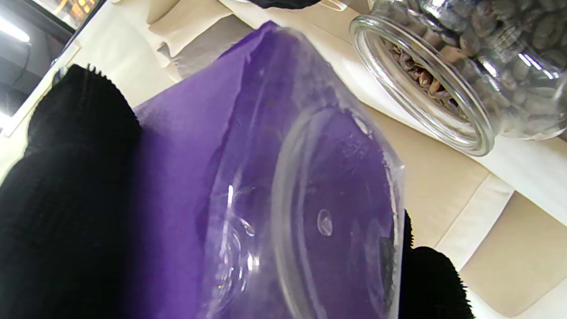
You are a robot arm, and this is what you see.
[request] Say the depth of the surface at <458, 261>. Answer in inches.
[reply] 15.2 inches
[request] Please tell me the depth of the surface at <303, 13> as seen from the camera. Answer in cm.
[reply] 74.0 centimeters
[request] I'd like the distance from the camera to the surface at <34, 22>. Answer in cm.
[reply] 348.4 centimeters
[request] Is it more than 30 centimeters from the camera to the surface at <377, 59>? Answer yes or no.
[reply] no
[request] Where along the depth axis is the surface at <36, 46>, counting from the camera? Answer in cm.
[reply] 354.5 centimeters
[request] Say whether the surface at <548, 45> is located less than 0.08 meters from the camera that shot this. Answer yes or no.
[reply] no
